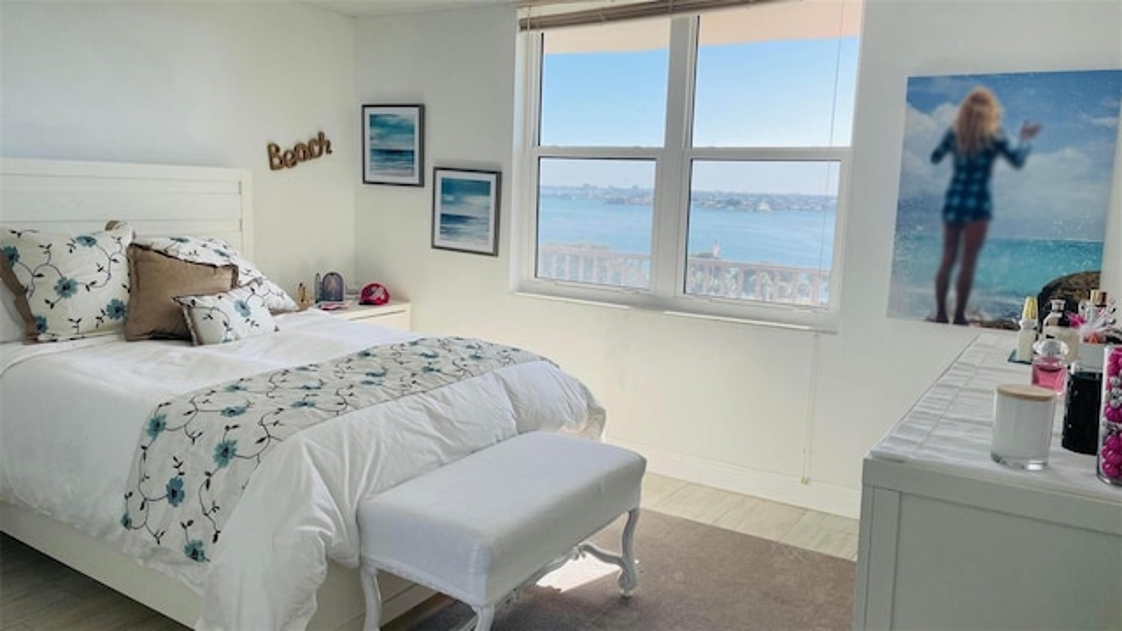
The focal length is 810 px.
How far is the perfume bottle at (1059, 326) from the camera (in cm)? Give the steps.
Edges: (1054, 298), (1071, 362)
True span ≈ 14.9 cm
Apparent span = √((1071 − 1054)² + (362 − 298)²) = 66 px
Depth = focal length × true span / apparent span = 810 × 14.9 / 66 = 182.9 cm
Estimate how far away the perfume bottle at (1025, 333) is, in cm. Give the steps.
Edges: (1032, 295), (1023, 362)
True span ≈ 16.9 cm
Apparent span = √((1032 − 1023)² + (362 − 295)²) = 68 px
Depth = focal length × true span / apparent span = 810 × 16.9 / 68 = 201.3 cm
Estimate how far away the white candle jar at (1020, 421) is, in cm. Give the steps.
Edges: (1024, 384), (1024, 470)
True span ≈ 13.0 cm
Apparent span = 470 − 384 = 86 px
Depth = focal length × true span / apparent span = 810 × 13.0 / 86 = 122.4 cm
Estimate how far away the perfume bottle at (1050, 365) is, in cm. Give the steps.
Edges: (1053, 337), (1046, 389)
True span ≈ 10.1 cm
Apparent span = √((1053 − 1046)² + (389 − 337)²) = 52 px
Depth = focal length × true span / apparent span = 810 × 10.1 / 52 = 157.3 cm
